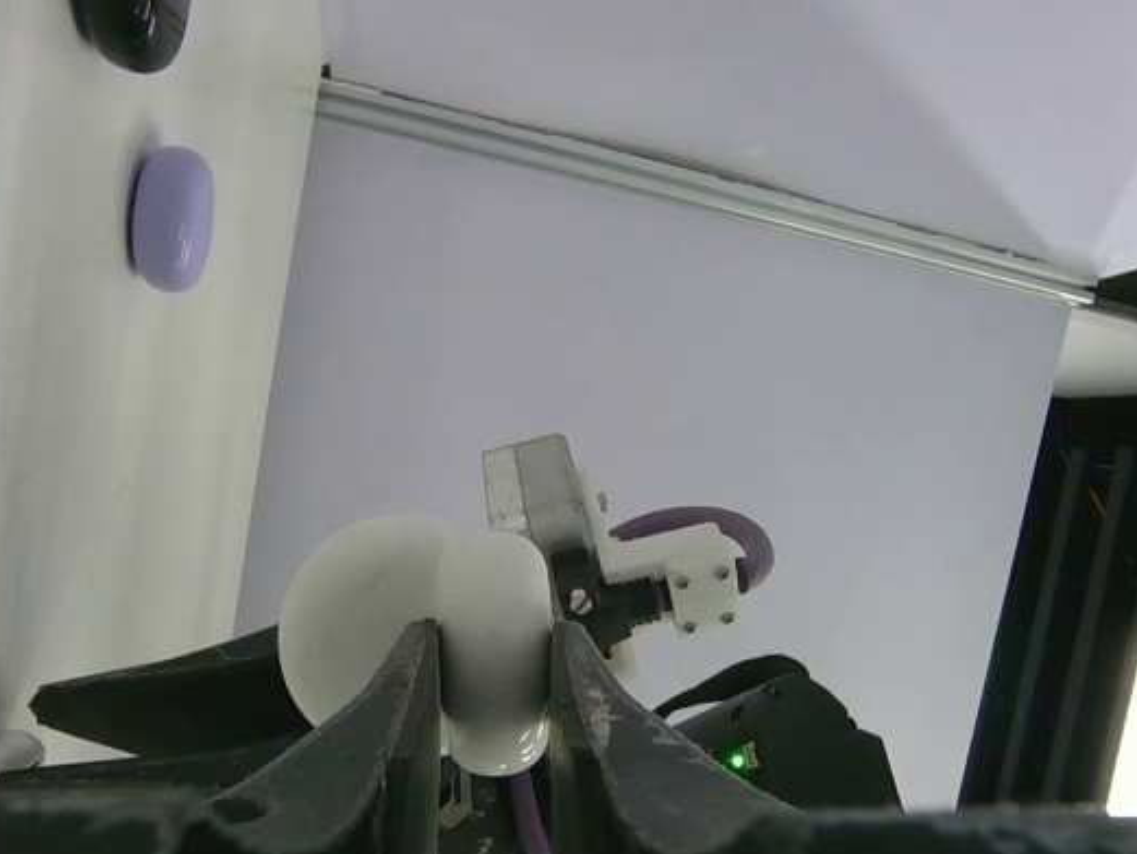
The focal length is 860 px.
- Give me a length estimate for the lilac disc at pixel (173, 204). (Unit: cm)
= 4.7
